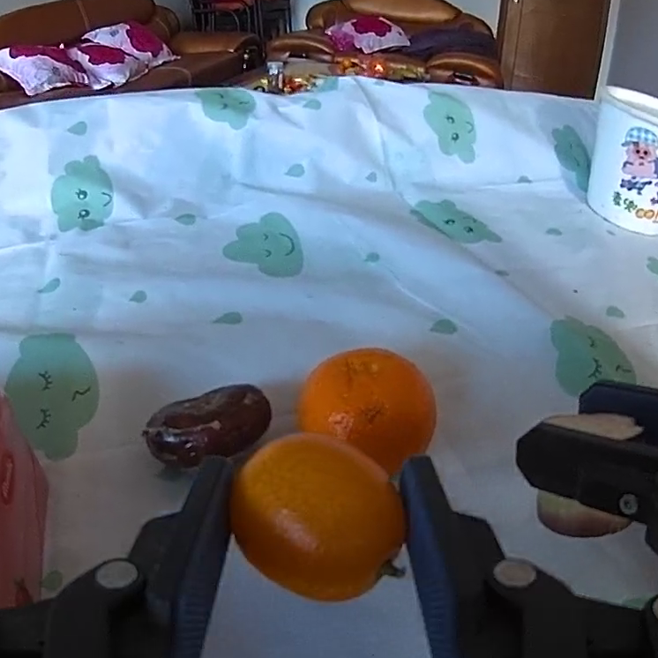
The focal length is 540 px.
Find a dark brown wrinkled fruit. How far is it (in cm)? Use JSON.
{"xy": [216, 423], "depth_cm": 16.4}
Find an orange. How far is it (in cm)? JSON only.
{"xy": [314, 511], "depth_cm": 10.2}
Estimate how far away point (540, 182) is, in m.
0.406
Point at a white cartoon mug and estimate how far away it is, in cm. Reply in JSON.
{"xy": [647, 153], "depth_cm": 31.8}
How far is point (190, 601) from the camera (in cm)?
7.6
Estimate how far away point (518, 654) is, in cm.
6.1
